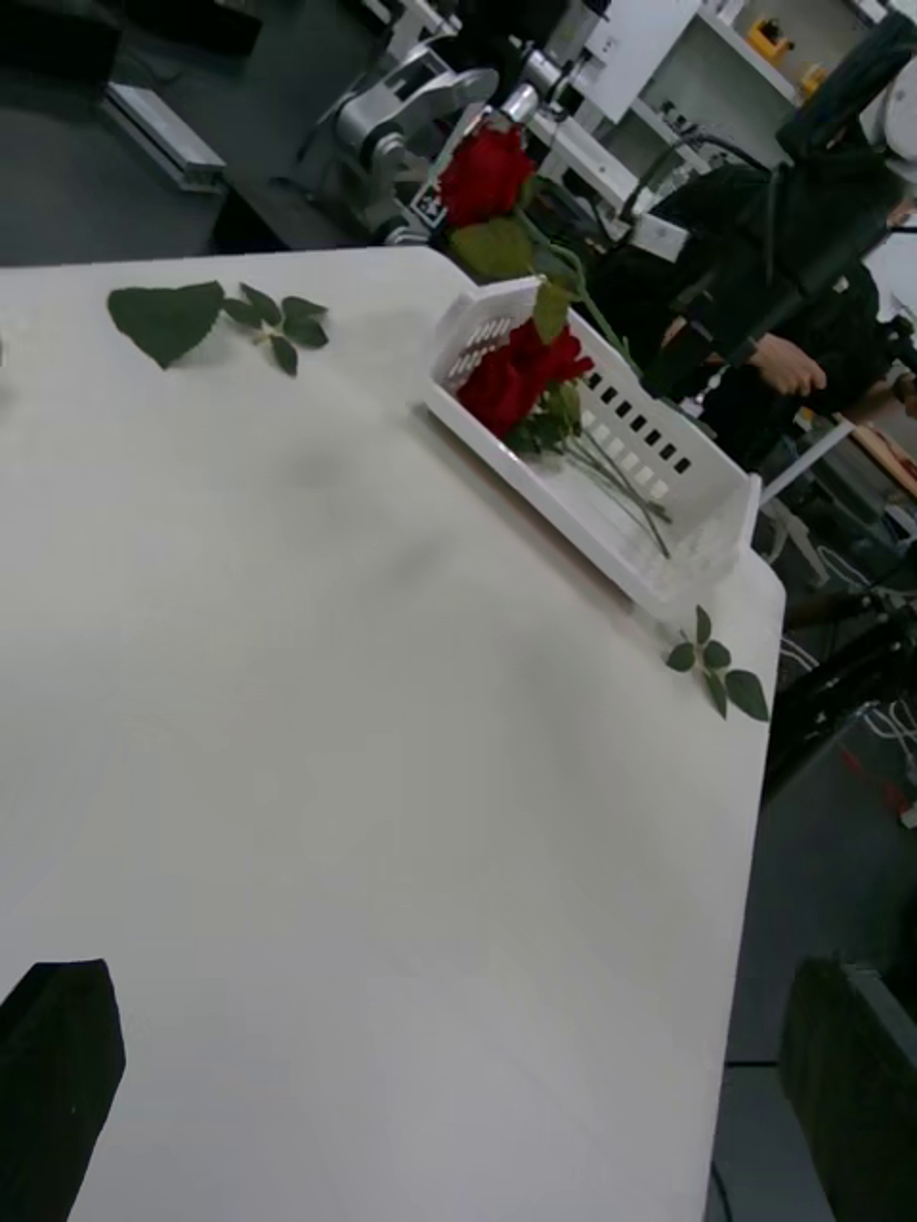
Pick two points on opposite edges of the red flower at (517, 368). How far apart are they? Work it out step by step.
True size ≈ 6.4 cm
Edges: (501, 348), (540, 397)
Size in the image = √((540 - 501)² + (397 - 348)²) = 63 px
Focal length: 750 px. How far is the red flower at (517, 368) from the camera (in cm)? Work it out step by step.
Distance from the camera = focal length · true size / size in the image = 750 · 6.4 / 63 = 76.2 cm
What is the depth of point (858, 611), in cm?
116.4
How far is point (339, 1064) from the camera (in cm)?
33.6
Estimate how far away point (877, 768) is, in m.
2.78
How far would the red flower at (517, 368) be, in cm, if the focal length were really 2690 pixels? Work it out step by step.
Distance from the camera = focal length · true size / size in the image = 2690 · 6.4 / 63 = 273.3 cm
